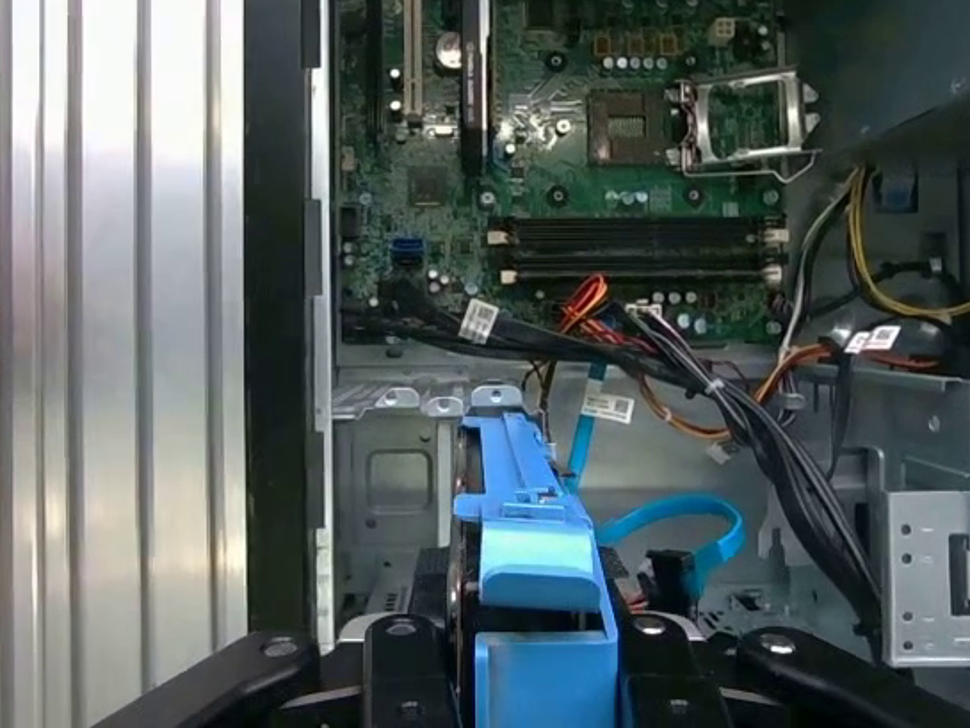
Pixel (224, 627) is 0 centimetres above the tabletop.
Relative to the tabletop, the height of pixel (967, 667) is 15 centimetres.
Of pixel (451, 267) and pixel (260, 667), pixel (260, 667) is higher.
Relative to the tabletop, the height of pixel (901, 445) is 11 centimetres.
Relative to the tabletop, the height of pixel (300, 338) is 17 centimetres.
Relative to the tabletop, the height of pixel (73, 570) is 0 centimetres.
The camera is 40 centimetres above the tabletop.
